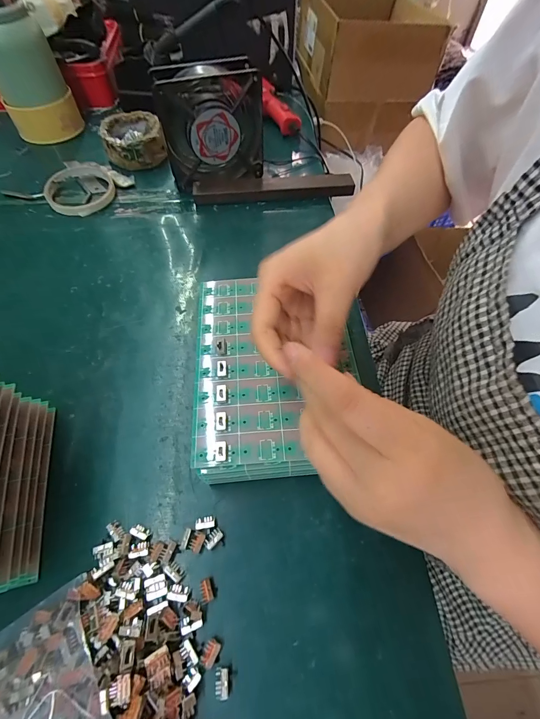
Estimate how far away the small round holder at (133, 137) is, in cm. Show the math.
Edges: (101, 140), (165, 140)
Real span ≈ 9.1 cm
Span in pixels = 165 - 101 = 64 px
Focal length ≈ 320 px
Distance from the camera = focal length · real span / span in pixels = 320 · 9.1 / 64 = 45.5 cm
